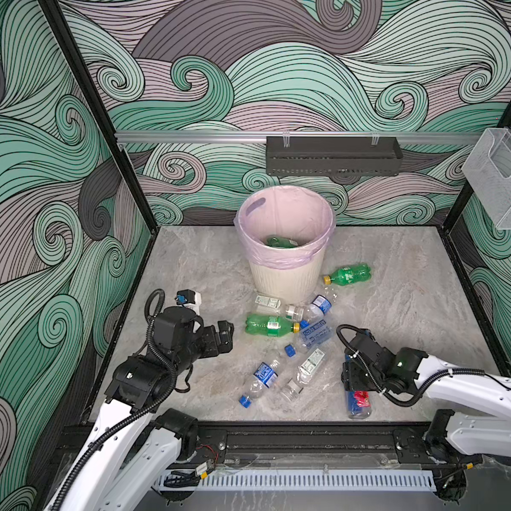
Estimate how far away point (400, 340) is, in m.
0.928
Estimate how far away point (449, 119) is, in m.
0.940
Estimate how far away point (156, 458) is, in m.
0.581
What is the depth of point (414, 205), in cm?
120.7
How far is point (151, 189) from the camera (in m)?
1.145
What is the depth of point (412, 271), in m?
1.107
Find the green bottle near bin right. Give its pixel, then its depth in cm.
(360, 273), 103.3 cm
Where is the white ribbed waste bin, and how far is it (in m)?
(295, 284), 0.915 m
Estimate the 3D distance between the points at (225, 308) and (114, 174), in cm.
57.3
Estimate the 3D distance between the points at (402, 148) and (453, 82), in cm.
22.0
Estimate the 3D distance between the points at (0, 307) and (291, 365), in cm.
67.0
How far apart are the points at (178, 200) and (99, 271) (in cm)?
38.8
